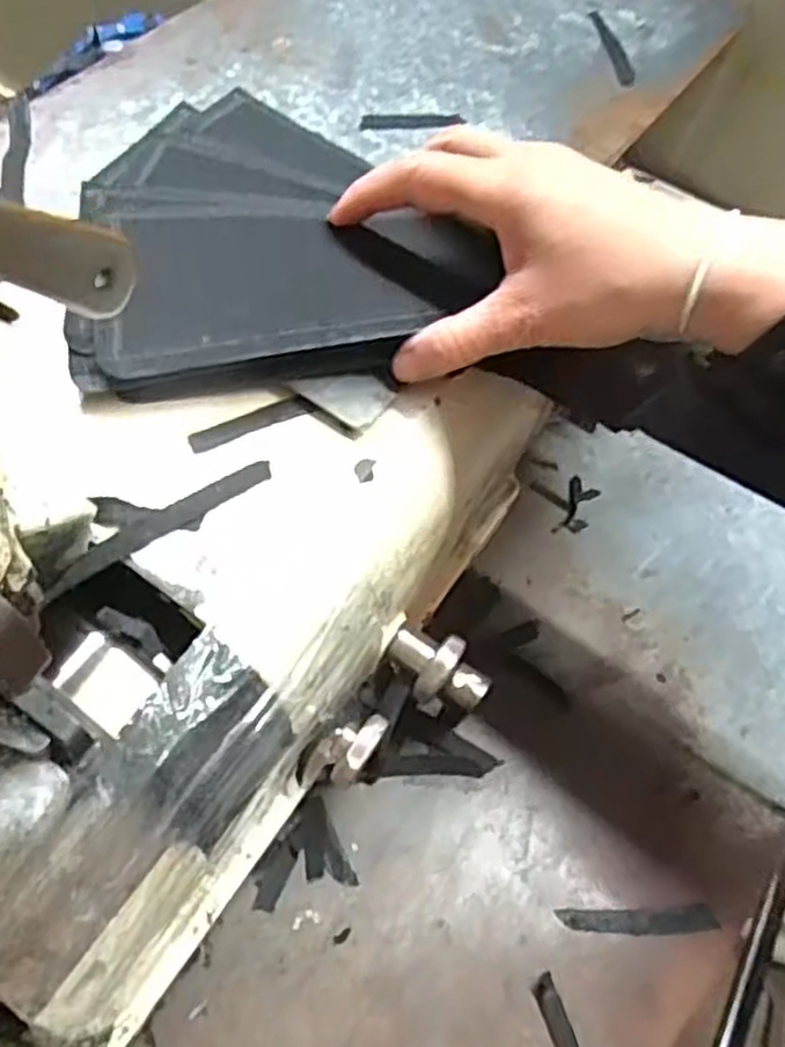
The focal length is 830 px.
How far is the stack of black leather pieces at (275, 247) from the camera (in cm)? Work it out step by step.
Endpoints: (72, 364), (497, 247)
Real size ≈ 19.7 cm
Size in the image = √((497 − 72)² + (364 − 247)²) = 441 px
Distance = focal length × real size / size in the image = 830 × 19.7 / 441 = 37.1 cm
